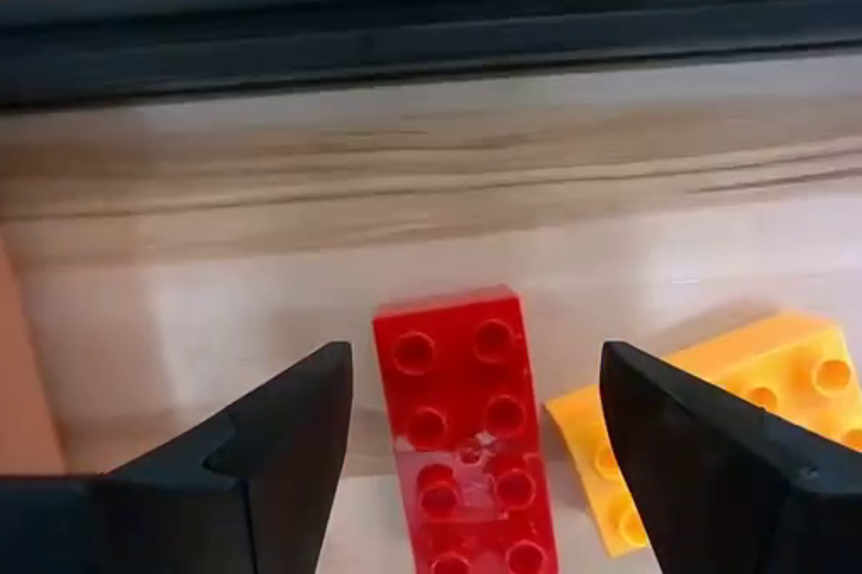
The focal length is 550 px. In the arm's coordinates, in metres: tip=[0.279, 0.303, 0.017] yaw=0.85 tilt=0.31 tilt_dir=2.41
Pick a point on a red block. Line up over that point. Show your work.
Red block: pixel (449, 339)
Going straight down, the gripper lands at: (482, 368)
Error right in the image ≈ -0.006 m
Error up in the image ≈ 0.005 m
Image right, in the arm's axes = (cos(yaw), sin(yaw)) = (cos(0.85), sin(0.85)) = (0.660, 0.751)
Image up, in the arm's axes = (-sin(yaw), cos(yaw)) = (-0.751, 0.660)
Move = error right × image right + error up × image up = -0.006 × (0.660, 0.751) + 0.005 × (-0.751, 0.660) = (-0.008, -0.001) m
Target = tip + move = (0.279, 0.303) + (-0.008, -0.001) = (0.271, 0.302) m
Distance to move = √((-0.008)² + (-0.001)²) = 0.008 m
Already lined up (within 0.02 m)? 0.008 < 0.02, so yes
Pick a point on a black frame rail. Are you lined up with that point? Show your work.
Black frame rail: pixel (363, 24)
Going straight down, the gripper lands at: (482, 368)
Error right in the image ≈ -0.025 m
Error up in the image ≈ 0.074 m
Image right, in the arm's axes = (cos(yaw), sin(yaw)) = (cos(0.85), sin(0.85)) = (0.660, 0.751)
Image up, in the arm's axes = (-sin(yaw), cos(yaw)) = (-0.751, 0.660)
Move = error right × image right + error up × image up = -0.025 × (0.660, 0.751) + 0.074 × (-0.751, 0.660) = (-0.072, 0.030) m
Target = tip + move = (0.279, 0.303) + (-0.072, 0.030) = (0.207, 0.333) m
Distance to move = √((-0.072)² + 0.030²) = 0.078 m
Lined up (within 0.02 m)? 0.078 ≥ 0.02, so no
